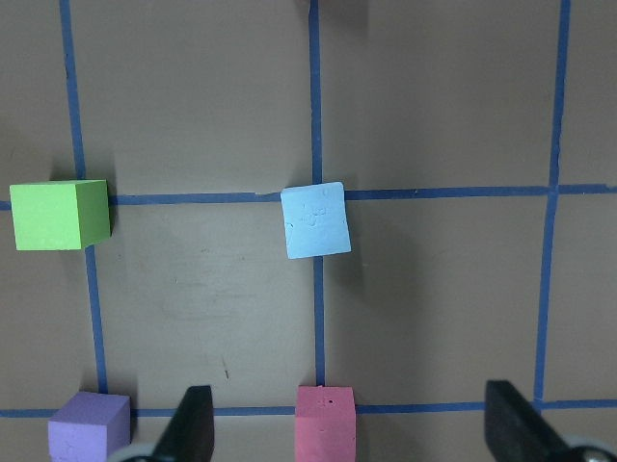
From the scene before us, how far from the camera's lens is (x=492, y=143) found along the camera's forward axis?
444 millimetres

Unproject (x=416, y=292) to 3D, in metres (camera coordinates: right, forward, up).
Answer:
(0.111, 0.469, -0.062)

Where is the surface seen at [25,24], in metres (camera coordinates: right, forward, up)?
(-0.274, 0.427, 0.201)

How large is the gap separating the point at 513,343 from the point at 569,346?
0.199ft

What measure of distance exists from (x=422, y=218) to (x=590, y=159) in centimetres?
17.6

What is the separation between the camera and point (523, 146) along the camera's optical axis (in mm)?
444

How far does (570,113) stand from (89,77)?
1.549 ft

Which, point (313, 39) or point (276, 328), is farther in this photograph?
point (276, 328)

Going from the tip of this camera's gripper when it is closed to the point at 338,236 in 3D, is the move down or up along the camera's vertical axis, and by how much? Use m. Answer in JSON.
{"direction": "up", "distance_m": 0.054}

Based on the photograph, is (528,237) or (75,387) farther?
(75,387)

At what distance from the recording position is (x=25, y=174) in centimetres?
45.0

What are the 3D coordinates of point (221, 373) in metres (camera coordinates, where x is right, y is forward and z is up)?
(-0.097, 0.485, -0.153)

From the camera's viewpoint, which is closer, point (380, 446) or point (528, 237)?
point (528, 237)

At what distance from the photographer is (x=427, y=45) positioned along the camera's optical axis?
0.429 meters

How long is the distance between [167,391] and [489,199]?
0.398 metres

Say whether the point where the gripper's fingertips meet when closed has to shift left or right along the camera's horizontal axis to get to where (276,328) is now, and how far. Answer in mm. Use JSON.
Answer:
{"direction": "left", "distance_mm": 50}

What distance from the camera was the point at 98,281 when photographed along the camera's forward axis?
0.469 meters

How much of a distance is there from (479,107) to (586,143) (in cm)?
11.4

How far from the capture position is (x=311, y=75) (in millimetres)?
434

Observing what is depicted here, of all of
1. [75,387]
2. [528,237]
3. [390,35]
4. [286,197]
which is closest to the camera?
[286,197]

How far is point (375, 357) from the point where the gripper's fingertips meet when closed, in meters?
0.335

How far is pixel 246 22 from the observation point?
1.399 feet

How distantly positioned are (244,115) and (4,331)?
0.347m

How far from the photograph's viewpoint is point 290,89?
0.436 meters

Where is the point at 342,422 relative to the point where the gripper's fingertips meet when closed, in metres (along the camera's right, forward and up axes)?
(0.018, 0.269, -0.124)

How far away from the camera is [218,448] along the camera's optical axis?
499mm

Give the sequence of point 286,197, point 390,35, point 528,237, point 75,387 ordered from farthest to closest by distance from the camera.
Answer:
point 75,387 > point 528,237 > point 390,35 > point 286,197
